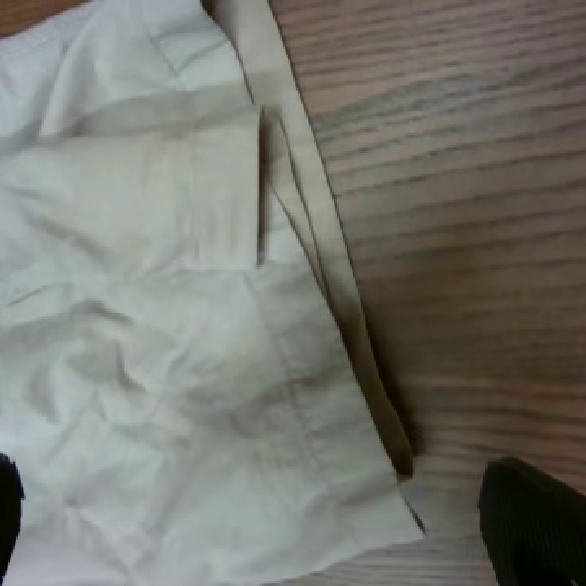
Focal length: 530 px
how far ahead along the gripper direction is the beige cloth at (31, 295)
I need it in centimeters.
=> 18.0 cm forward.
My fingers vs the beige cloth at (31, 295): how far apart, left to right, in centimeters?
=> From here, 11.6 cm left.
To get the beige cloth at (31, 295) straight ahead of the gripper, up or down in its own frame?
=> Move the gripper down.
